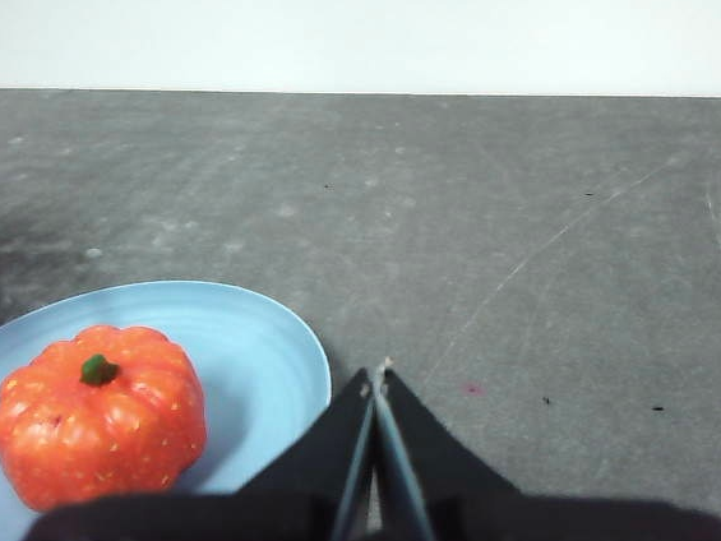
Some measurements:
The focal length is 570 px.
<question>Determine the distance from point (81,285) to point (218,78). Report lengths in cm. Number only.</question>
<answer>46.8</answer>
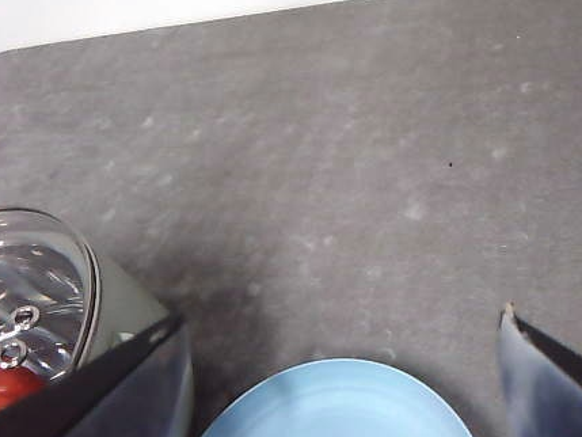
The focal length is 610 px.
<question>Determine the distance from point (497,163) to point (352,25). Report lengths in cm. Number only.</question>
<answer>29.3</answer>
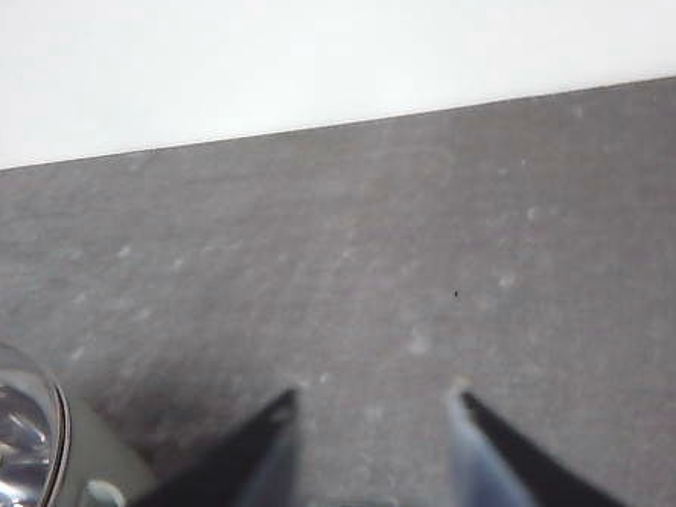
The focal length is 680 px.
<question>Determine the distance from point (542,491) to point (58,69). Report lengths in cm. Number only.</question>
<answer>88.2</answer>
